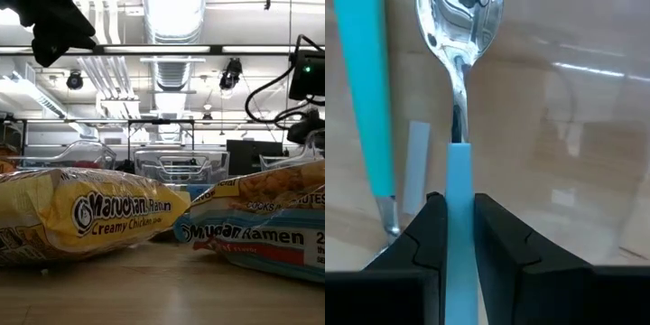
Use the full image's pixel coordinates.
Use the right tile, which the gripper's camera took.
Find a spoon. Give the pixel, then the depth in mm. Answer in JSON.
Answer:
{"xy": [461, 54], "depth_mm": 104}

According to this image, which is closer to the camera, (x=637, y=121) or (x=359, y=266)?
(x=637, y=121)

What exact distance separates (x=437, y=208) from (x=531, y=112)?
59mm

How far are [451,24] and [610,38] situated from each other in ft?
0.199

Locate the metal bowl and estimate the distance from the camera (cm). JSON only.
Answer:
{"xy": [461, 22], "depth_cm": 10.2}

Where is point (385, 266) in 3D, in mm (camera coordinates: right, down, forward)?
(-21, 21, 58)

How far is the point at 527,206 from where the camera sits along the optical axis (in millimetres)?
136

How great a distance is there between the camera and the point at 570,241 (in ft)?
0.455

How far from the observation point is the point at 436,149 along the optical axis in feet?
0.432

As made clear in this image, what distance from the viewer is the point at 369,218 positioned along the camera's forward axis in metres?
0.141

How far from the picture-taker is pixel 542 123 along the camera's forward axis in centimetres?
12.7

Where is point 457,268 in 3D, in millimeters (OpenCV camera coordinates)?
(-11, 36, 100)

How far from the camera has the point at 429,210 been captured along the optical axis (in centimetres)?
9.2

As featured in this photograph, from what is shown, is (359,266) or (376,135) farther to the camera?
(359,266)

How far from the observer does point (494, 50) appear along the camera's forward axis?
0.121 meters

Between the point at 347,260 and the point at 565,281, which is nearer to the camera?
the point at 565,281

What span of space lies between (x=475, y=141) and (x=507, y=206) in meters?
0.033

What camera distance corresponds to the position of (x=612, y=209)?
0.134 m
